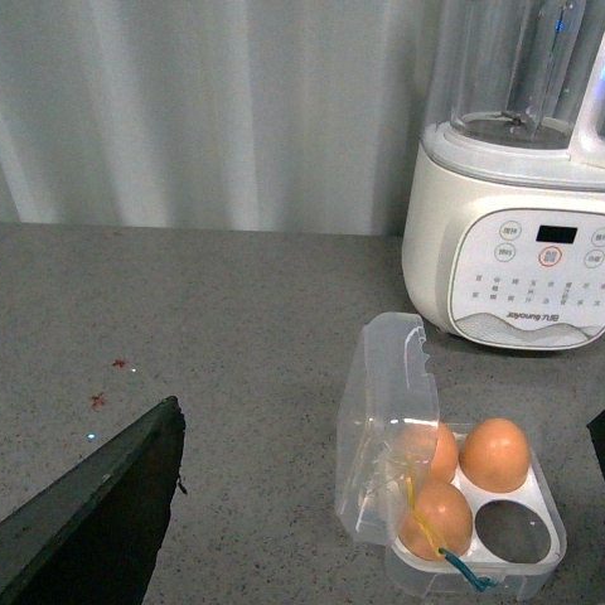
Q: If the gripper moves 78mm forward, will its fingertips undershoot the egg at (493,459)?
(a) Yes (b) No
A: a
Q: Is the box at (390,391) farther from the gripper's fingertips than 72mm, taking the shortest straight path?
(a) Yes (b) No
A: a
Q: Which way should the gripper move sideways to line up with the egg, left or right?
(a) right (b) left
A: a
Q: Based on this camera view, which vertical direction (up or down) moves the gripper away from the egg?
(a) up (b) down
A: a
